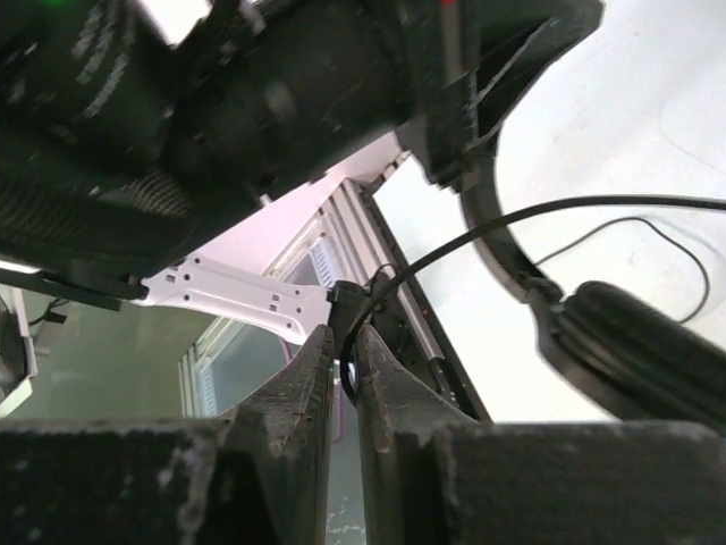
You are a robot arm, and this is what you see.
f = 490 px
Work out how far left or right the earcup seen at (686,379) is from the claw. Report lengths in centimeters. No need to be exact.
11 to the right
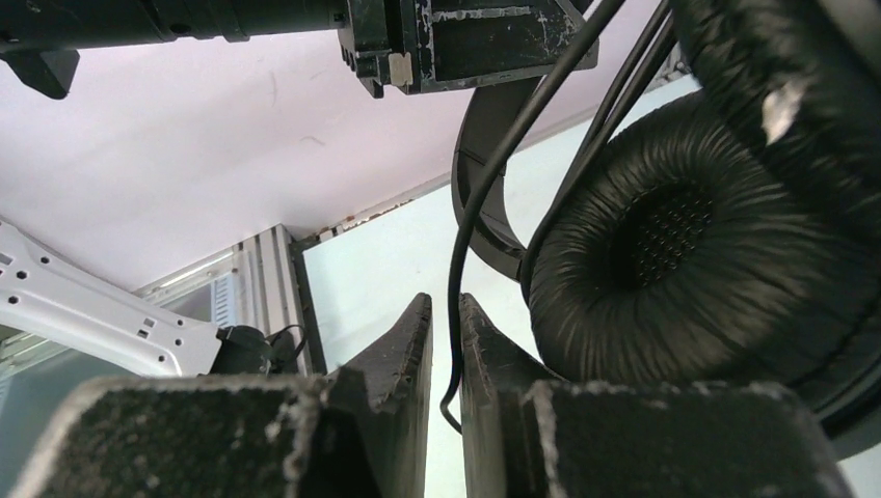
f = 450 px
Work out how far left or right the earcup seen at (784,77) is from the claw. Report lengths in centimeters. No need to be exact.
4 to the right
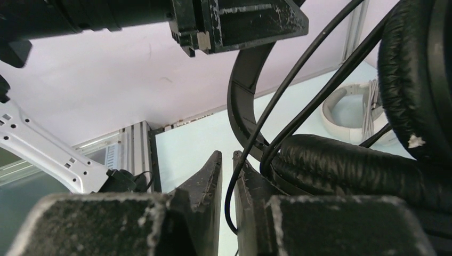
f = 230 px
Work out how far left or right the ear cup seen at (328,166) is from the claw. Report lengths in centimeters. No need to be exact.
4 to the right
